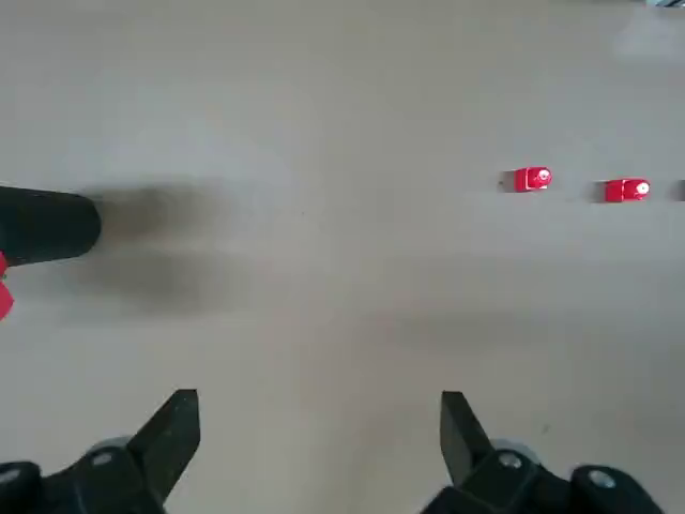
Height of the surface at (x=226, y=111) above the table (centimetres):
0.0
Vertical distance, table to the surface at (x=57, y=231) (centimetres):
10.0
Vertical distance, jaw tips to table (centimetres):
47.8
